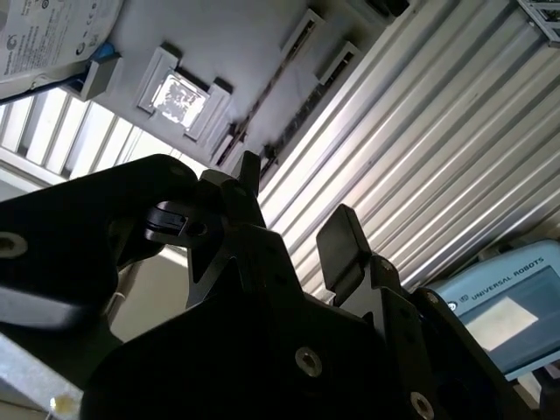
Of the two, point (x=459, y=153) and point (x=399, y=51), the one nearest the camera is point (x=399, y=51).
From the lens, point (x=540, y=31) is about 27.3 centimetres away.
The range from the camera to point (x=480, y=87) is 29.5 centimetres.
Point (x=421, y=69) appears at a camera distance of 28.7 centimetres.
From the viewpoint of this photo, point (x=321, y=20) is 24.2 centimetres away.
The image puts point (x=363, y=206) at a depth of 35.7 centimetres.
